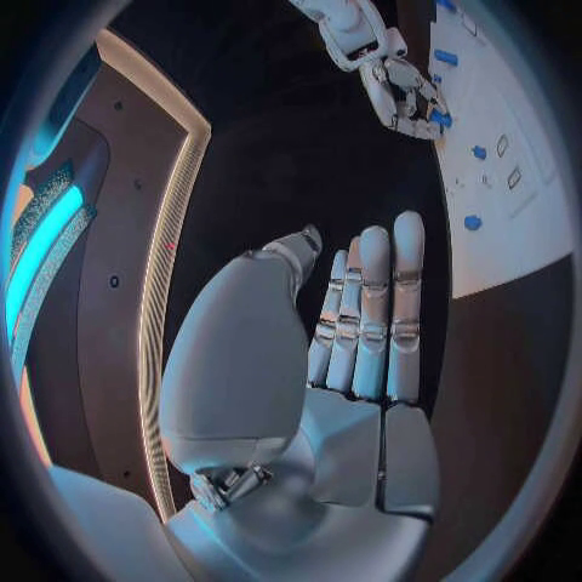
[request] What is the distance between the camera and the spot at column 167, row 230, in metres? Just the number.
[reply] 1.2
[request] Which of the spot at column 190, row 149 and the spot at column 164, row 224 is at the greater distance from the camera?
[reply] spot at column 190, row 149
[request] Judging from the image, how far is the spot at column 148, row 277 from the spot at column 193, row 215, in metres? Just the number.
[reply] 0.6
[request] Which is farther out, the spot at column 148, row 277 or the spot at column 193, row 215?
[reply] spot at column 193, row 215
